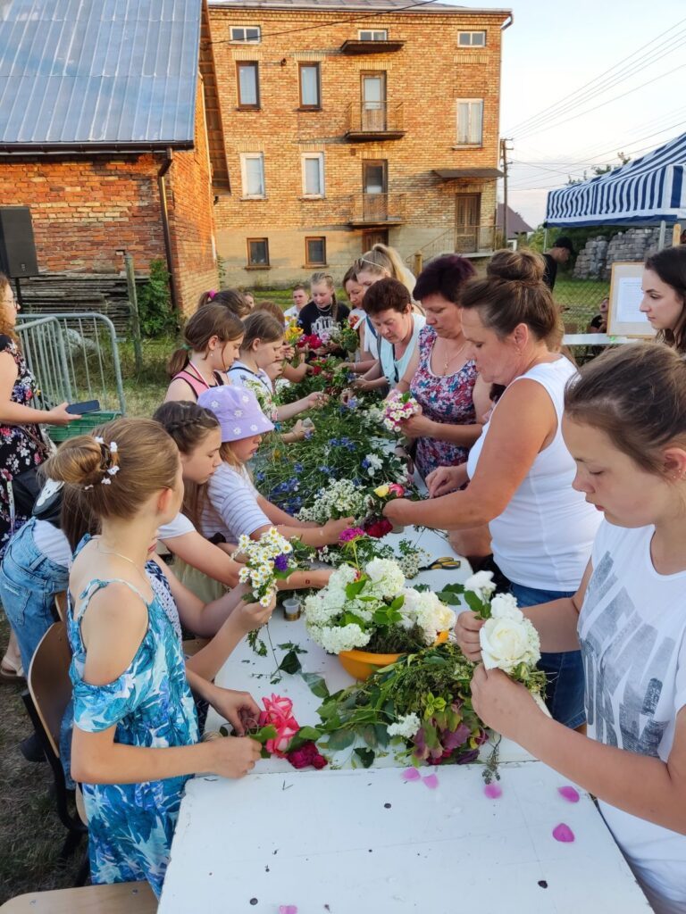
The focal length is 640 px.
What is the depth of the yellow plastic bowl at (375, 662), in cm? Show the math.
Opposite edges: (337, 658), (449, 636)
Physical size across the line of sight ≈ 31.9 cm
Size in the image = √((449 - 337)² + (658 - 636)²) = 114 px
Distance from the camera = focal length · physical size / size in the image = 640 · 31.9 / 114 = 179.1 cm
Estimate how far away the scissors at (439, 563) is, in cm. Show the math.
Opposite edges: (418, 567), (460, 565)
Physical size across the line of sight ≈ 16.5 cm
Size in the image = √((460 - 418)² + (567 - 565)²) = 42 px
Distance from the camera = focal length · physical size / size in the image = 640 · 16.5 / 42 = 251.4 cm
